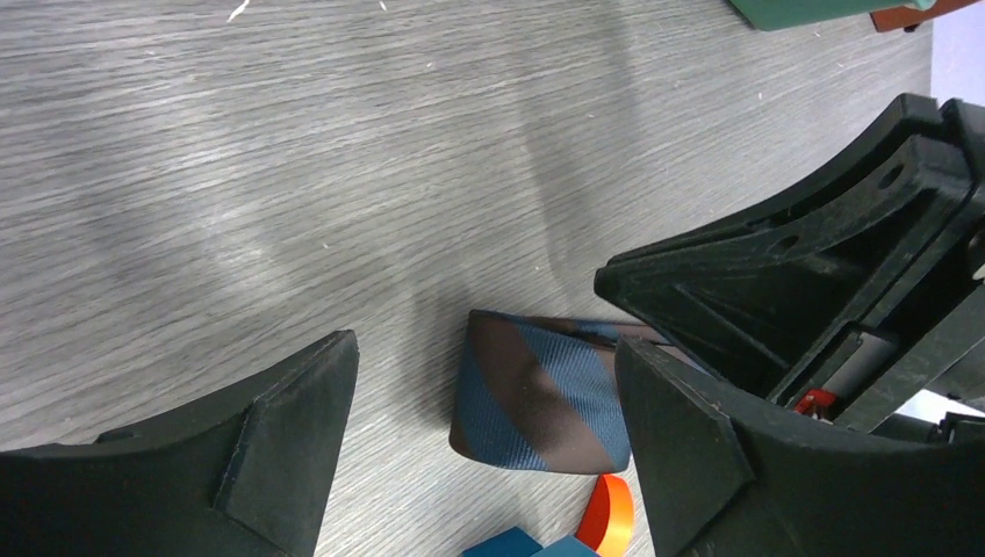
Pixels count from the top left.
Best lateral move for the gripper to clear the green divided tray at column 770, row 22: left.
The photo shows the fabric at column 538, row 412, relative to the green divided tray at column 770, row 22, on the left.
Looking at the image, the fabric at column 538, row 412 is positioned relative to the green divided tray at column 770, row 22 in this vertical direction: down.
Along the camera's depth axis, the green divided tray at column 770, row 22 relative to the fabric at column 538, row 412 is farther.
